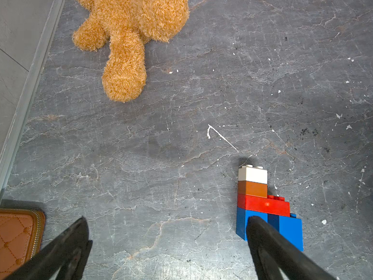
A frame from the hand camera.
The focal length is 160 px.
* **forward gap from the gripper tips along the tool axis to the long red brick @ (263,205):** 105 mm
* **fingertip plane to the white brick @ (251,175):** 133 mm
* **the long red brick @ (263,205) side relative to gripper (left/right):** right
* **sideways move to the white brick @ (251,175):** 126 mm right
